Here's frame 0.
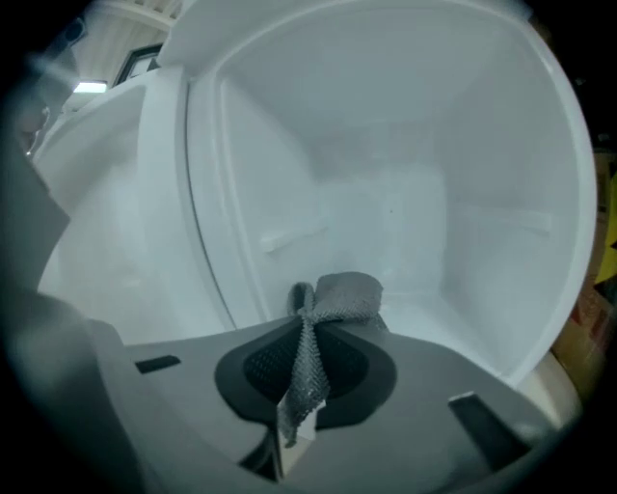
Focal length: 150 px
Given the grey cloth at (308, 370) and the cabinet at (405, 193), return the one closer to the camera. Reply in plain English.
The grey cloth is in front.
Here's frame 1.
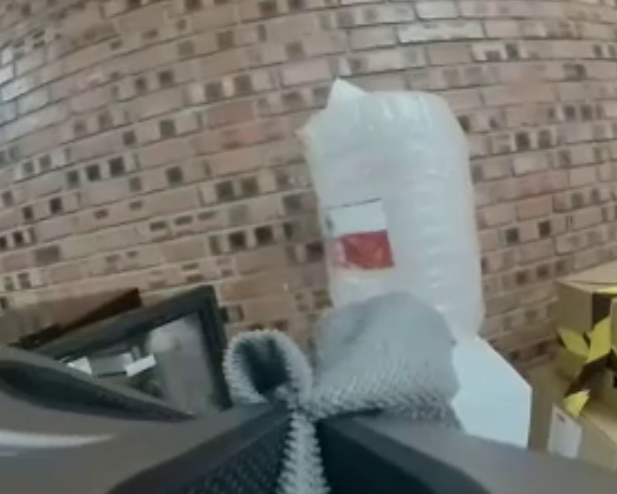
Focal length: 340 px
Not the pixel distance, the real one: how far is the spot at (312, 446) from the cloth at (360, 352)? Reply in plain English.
That's roughly 32 mm.
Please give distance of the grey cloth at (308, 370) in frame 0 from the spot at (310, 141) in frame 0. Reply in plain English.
Around 252 mm.
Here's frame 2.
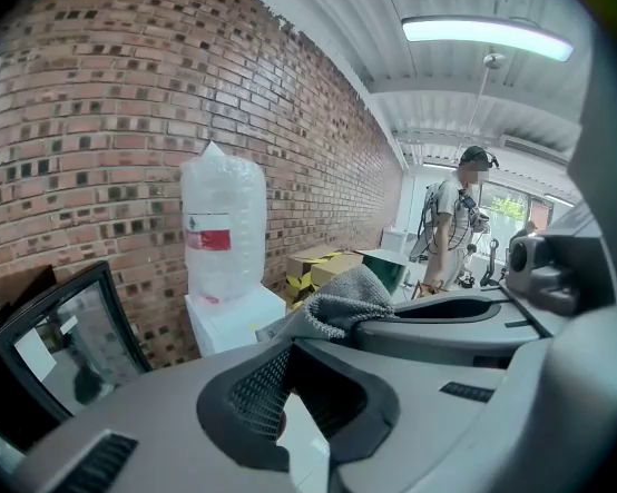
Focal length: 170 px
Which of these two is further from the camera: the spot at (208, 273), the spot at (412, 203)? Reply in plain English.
My answer is the spot at (412, 203).
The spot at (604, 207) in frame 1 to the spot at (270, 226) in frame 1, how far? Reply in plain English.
It's about 962 mm.
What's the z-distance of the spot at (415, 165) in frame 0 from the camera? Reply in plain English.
The depth is 158 mm.
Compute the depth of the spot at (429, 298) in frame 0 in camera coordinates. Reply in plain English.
I'd estimate 185 mm.
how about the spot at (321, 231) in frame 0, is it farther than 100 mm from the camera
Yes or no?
yes
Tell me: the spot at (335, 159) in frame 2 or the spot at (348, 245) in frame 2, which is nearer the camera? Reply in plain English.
The spot at (335, 159) in frame 2 is the nearer one.
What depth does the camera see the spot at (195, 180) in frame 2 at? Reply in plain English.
345 mm from the camera.
